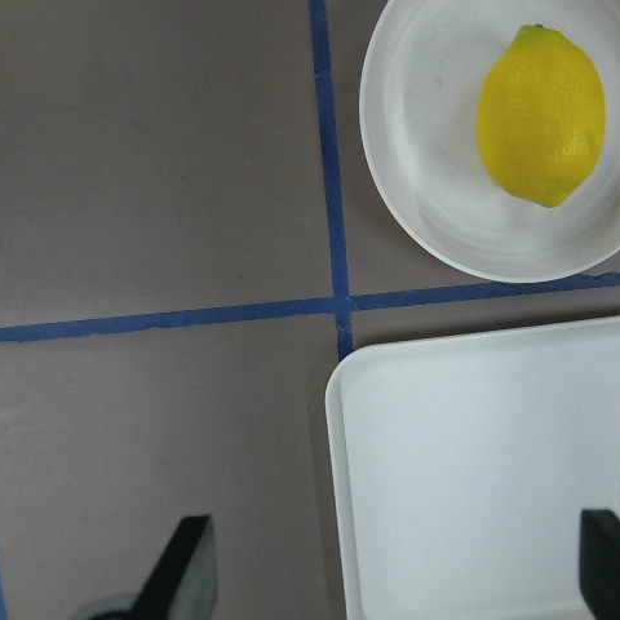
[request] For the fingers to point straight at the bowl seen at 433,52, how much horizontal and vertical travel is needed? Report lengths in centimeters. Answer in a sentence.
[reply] Lining the jaws up with the bowl seen at 433,52 requires a translation of 3.6 centimeters right and 18.3 centimeters up.
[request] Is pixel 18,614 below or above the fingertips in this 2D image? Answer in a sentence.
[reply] Pixel 18,614 appears below the fingertips in the 2D image.
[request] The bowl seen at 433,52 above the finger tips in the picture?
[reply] Yes.
